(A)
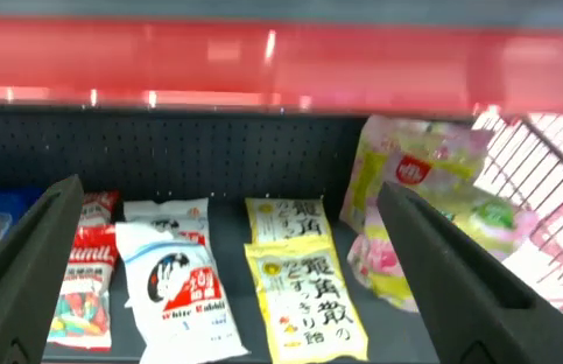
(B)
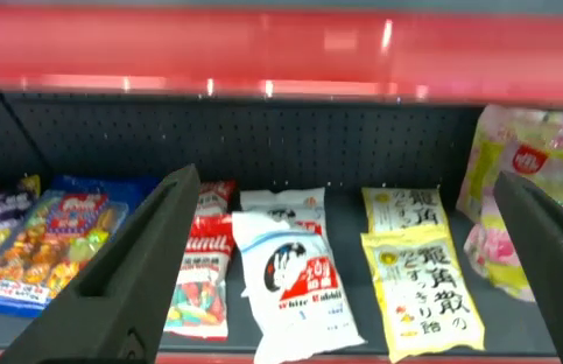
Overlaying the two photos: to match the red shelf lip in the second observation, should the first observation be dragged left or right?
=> right
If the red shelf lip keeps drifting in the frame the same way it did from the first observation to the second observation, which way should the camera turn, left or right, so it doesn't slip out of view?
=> right
